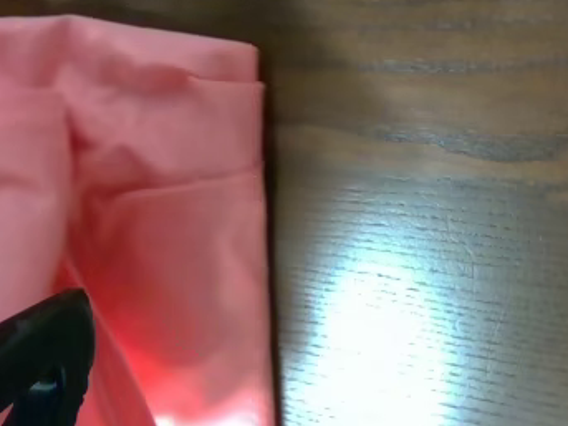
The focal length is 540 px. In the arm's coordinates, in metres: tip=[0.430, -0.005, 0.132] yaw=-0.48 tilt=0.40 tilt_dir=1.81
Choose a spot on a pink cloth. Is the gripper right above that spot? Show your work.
Pink cloth: at (47, 140)
Going straight down, the gripper lands at: (444, 178)
Error right in the picture ≈ -0.165 m
Error up in the picture ≈ 0.016 m
Picture right, in the arm's axes = (cos(yaw), sin(yaw)) = (cos(-0.48), sin(-0.48)) = (0.887, -0.462)
Picture up, in the arm's axes = (-sin(yaw), cos(yaw)) = (0.462, 0.887)
Move = error right * picture right + error up * picture up = -0.165 * (0.887, -0.462) + 0.016 * (0.462, 0.887) = (-0.139, 0.090) m
Target = tip + move = (0.430, -0.005) + (-0.139, 0.090) = (0.291, 0.085) m
Distance to move = sqrt((-0.139)^2 + 0.090^2) = 0.166 m
Lined up (within 0.02 m)? 0.166 >= 0.02, so no
